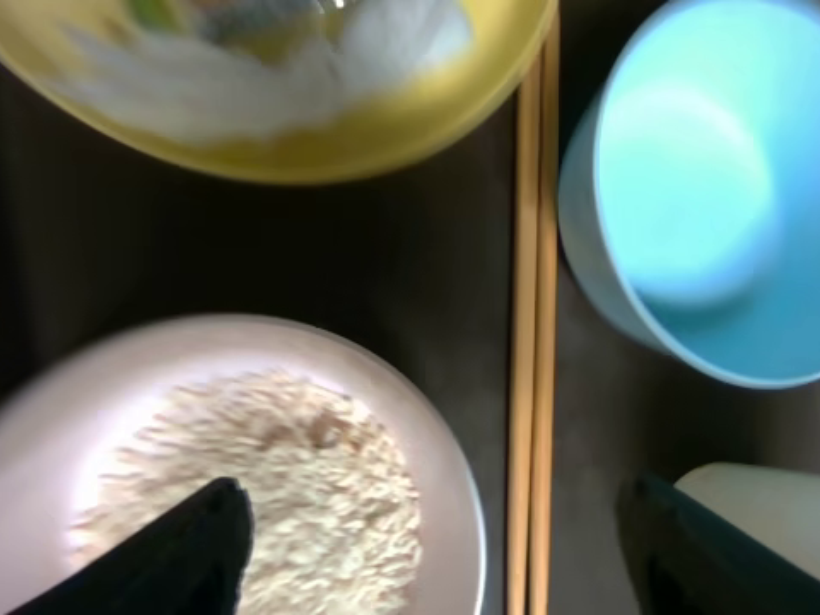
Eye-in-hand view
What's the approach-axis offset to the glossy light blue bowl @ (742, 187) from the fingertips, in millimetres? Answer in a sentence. To be level with the glossy light blue bowl, the gripper must still advance 141 millimeters.
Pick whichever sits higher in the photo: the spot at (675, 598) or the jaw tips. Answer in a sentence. The jaw tips are higher in the photo.
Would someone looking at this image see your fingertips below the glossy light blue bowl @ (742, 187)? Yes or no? Yes.
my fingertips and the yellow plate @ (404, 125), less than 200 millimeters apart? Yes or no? yes
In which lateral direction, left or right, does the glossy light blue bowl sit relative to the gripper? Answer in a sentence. Relative to the gripper, the glossy light blue bowl is on the right.
